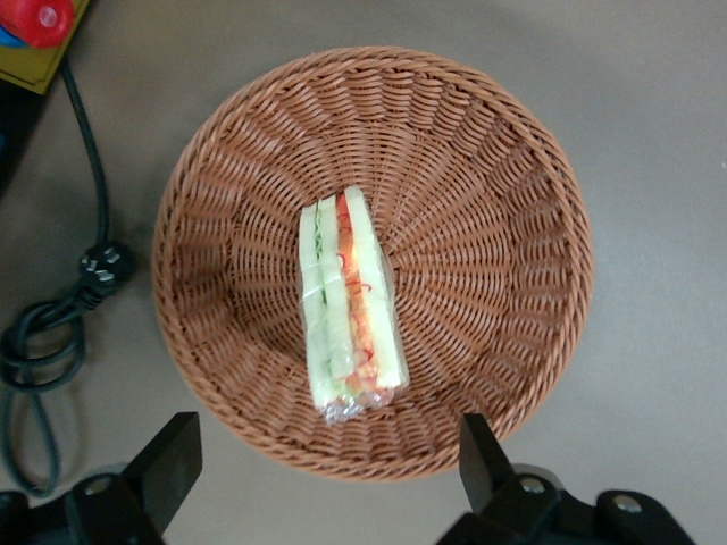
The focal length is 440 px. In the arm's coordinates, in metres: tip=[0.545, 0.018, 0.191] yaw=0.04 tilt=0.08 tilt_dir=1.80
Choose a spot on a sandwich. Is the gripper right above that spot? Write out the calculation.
Sandwich: pixel (347, 304)
Spot straight below the gripper: (344, 368)
Gap right in the picture ≈ 0.001 m
Gap up in the picture ≈ 0.029 m
Picture right, in the arm's axes = (cos(yaw), sin(yaw)) = (cos(0.04), sin(0.04)) = (0.999, 0.040)
Picture up, in the arm's axes = (-sin(yaw), cos(yaw)) = (-0.040, 0.999)
Move = gap right * picture right + gap up * picture up = 0.001 * (0.999, 0.040) + 0.029 * (-0.040, 0.999) = (0.000, 0.029) m
New position = tip + move = (0.545, 0.018) + (0.000, 0.029) = (0.545, 0.047) m
Distance to move = sqrt(0.000^2 + 0.029^2) = 0.029 m
Lined up (within 0.02 m)? 0.029 >= 0.02, so no
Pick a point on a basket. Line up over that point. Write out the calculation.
Basket: pixel (500, 204)
Spot straight below the gripper: (344, 368)
Gap right in the picture ≈ 0.112 m
Gap up in the picture ≈ 0.091 m
Picture right, in the arm's axes = (cos(yaw), sin(yaw)) = (cos(0.04), sin(0.04)) = (0.999, 0.040)
Picture up, in the arm's axes = (-sin(yaw), cos(yaw)) = (-0.040, 0.999)
Move = gap right * picture right + gap up * picture up = 0.112 * (0.999, 0.040) + 0.091 * (-0.040, 0.999) = (0.108, 0.095) m
New position = tip + move = (0.545, 0.018) + (0.108, 0.095) = (0.653, 0.113) m
Distance to move = sqrt(0.108^2 + 0.095^2) = 0.144 m
Lined up before the move (within 0.02 m)? 0.144 >= 0.02, so no
